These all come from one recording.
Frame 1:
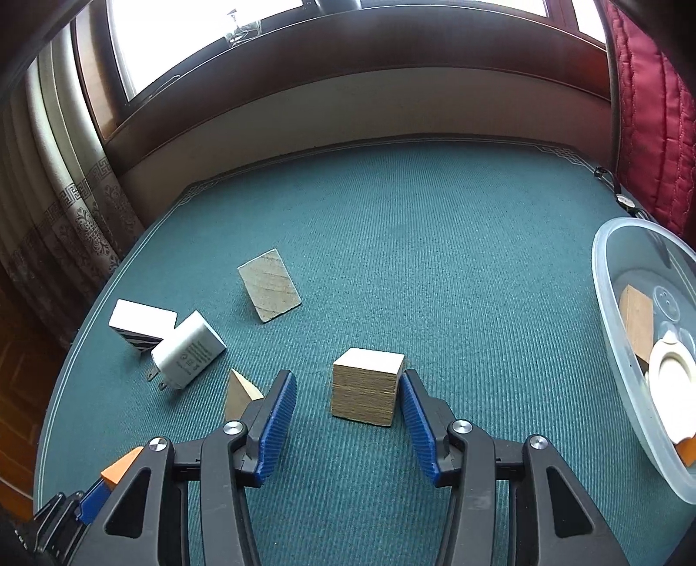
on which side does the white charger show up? left
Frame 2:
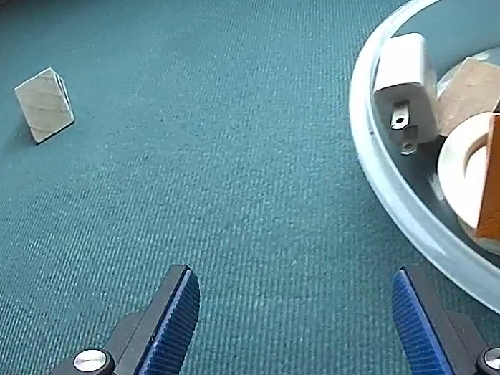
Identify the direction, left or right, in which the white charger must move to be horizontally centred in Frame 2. left
